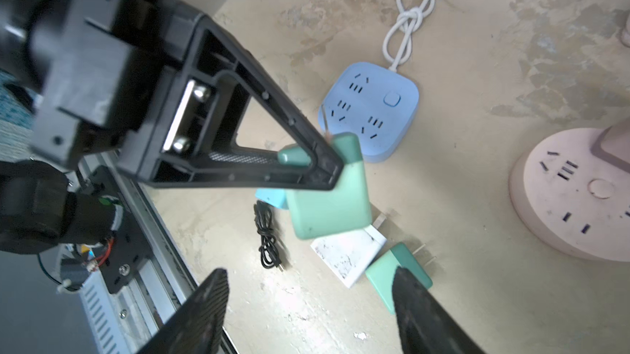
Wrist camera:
Would moving the blue square power strip at [371, 100] a bit to the left, as the camera sees it, bring it sideways closer to the round pink power strip at [591, 209]?
=> no
Suppose a hand presses on the camera-view right side of the round pink power strip at [591, 209] and shoves it sideways; will the round pink power strip at [591, 209] go away from the gripper or toward the gripper?
=> toward the gripper
